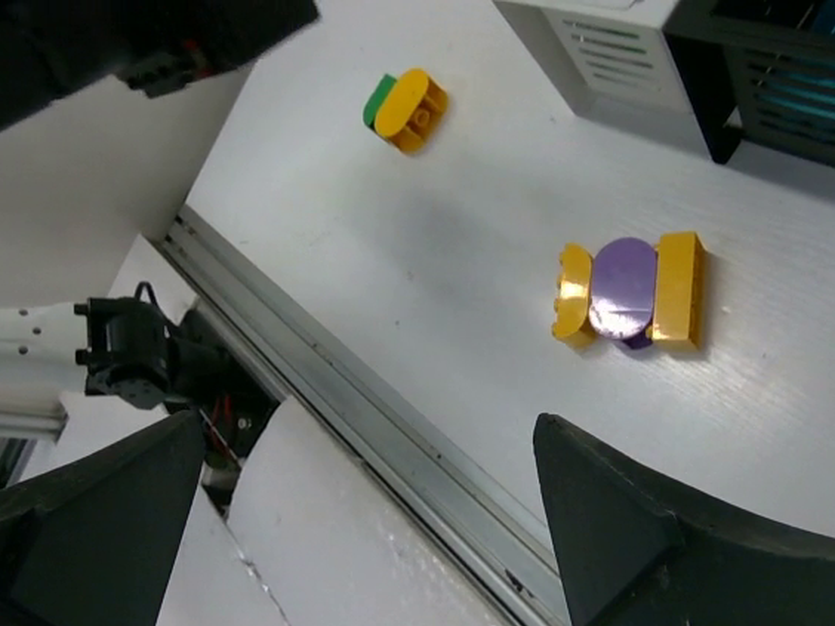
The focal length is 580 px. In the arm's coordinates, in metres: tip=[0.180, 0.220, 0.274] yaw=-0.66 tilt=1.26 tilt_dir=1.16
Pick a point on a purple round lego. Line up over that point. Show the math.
Purple round lego: pixel (624, 265)
Where the gripper would land: (650, 487)
Error right in the image ≈ 0.012 m (measured parallel to the ground, though from here the point appears left of the landing spot)
Error up in the image ≈ 0.125 m
Image right, in the arm's axes = (cos(yaw), sin(yaw)) = (cos(-0.66), sin(-0.66)) = (0.790, -0.613)
Image up, in the arm's axes = (-sin(yaw), cos(yaw)) = (0.613, 0.790)
Move = error right × image right + error up × image up = 0.012 × (0.790, -0.613) + 0.125 × (0.613, 0.790) = (0.086, 0.091) m
New position = tip + move = (0.180, 0.220) + (0.086, 0.091) = (0.266, 0.311) m
Length of the move = √(0.086² + 0.091²) = 0.125 m
Already lined up (within 0.02 m)? 0.125 ≥ 0.02, so no
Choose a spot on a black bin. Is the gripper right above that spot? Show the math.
Black bin: pixel (769, 59)
Where the gripper would land: (650, 487)
Error right in the image ≈ 0.101 m
Error up in the image ≈ 0.162 m
Image right, in the arm's axes = (cos(yaw), sin(yaw)) = (cos(-0.66), sin(-0.66)) = (0.790, -0.613)
Image up, in the arm's axes = (-sin(yaw), cos(yaw)) = (0.613, 0.790)
Move = error right × image right + error up × image up = 0.101 × (0.790, -0.613) + 0.162 × (0.613, 0.790) = (0.179, 0.066) m
New position = tip + move = (0.180, 0.220) + (0.179, 0.066) = (0.359, 0.286) m
Length of the move = √(0.179² + 0.066²) = 0.191 m
Lined up (within 0.02 m)? 0.191 ≥ 0.02, so no
